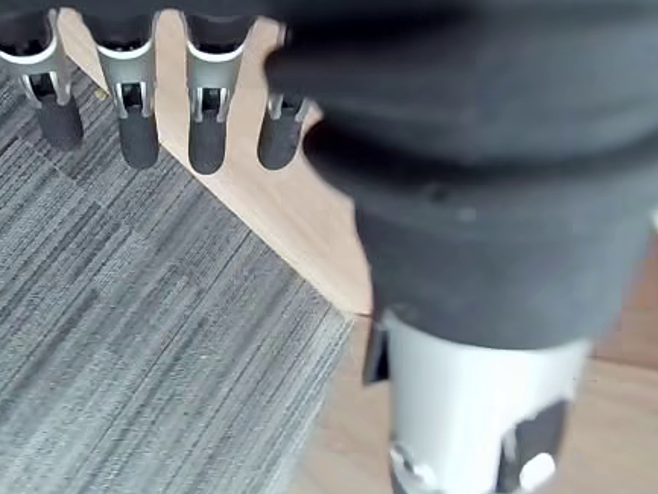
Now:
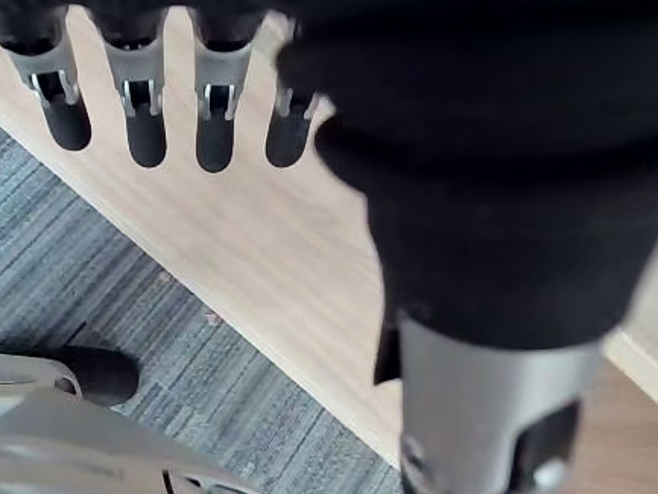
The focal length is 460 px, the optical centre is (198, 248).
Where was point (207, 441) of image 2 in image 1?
[144, 257]
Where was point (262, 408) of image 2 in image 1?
[194, 229]
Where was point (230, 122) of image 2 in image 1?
on the gripper
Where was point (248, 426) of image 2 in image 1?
[182, 245]
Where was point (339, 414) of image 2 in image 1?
[268, 236]
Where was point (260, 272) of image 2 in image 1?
hidden
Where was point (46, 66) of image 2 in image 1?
on the gripper
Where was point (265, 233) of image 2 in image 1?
hidden
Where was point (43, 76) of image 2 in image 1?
on the gripper
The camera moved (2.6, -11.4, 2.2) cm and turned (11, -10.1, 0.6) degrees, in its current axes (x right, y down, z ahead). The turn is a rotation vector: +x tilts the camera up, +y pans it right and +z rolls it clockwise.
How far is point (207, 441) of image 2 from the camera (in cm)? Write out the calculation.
Same point in image 1: (144, 257)
Lens distortion: small
With the camera's turn undone = (144, 257) rotated by (-11, 10.1, -0.6) degrees = (226, 347)
Shift in y = 347 − 441 = -94 px
Pixels from centre = 347 − 248 = 99 px
Depth = (focal length × move down − pixels from centre × move ahead) / shift = (460 × (-11.4) − 99 × 2.2) / (-94) = (-5244 − 217.8) / (-94) = -5461.8 / (-94) = 58.1 cm
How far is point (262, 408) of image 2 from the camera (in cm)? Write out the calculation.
Same point in image 1: (194, 229)
Lens distortion: small
With the camera's turn undone = (194, 229) rotated by (-11, 10.1, -0.6) degrees = (277, 318)
Shift in y = 318 − 408 = -90 px
Pixels from centre = 318 − 248 = 70 px
Depth = (focal length × move down − pixels from centre × move ahead) / shift = (460 × (-11.4) − 70 × 2.2) / (-90) = (-5244 − 154) / (-90) = -5398 / (-90) = 60.0 cm
